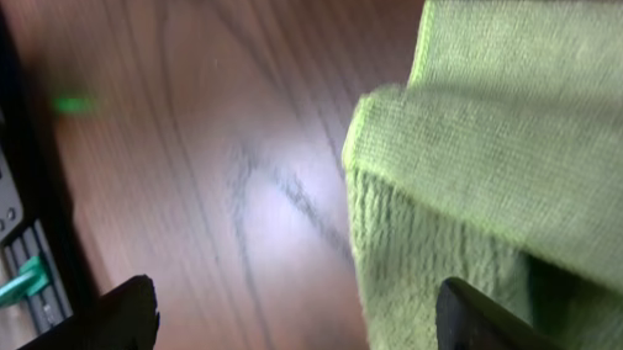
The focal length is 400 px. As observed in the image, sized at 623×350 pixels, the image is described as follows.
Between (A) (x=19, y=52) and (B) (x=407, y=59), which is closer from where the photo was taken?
(B) (x=407, y=59)

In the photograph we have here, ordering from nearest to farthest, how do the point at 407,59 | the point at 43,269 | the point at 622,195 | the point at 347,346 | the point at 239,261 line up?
the point at 622,195 → the point at 407,59 → the point at 347,346 → the point at 239,261 → the point at 43,269

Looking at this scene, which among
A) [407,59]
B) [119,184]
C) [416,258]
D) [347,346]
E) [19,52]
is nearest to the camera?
[416,258]

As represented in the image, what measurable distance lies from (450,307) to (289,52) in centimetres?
13.8

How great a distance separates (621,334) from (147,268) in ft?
0.768

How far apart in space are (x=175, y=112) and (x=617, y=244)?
0.672 ft

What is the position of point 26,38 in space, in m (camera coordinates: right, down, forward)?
(-0.222, -0.106, 0.295)

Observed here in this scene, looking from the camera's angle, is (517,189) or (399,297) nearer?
(517,189)

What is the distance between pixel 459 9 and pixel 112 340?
15.3 centimetres

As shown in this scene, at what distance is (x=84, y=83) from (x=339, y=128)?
0.194 metres

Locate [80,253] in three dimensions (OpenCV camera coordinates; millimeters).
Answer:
(-169, 57, 285)

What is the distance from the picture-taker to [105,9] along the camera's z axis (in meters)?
0.247

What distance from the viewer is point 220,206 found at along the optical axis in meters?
0.217

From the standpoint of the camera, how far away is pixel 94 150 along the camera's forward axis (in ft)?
0.872

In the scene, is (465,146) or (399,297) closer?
(465,146)

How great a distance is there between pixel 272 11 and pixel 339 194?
94 mm

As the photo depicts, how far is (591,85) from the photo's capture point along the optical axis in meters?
0.136

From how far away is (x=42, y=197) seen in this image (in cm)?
28.4

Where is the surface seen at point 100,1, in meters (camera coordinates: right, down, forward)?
(-0.138, -0.113, 0.249)

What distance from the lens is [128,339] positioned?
8.1 centimetres

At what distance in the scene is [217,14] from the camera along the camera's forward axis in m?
0.205

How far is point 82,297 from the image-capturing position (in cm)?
27.8

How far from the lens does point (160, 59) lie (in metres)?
0.228
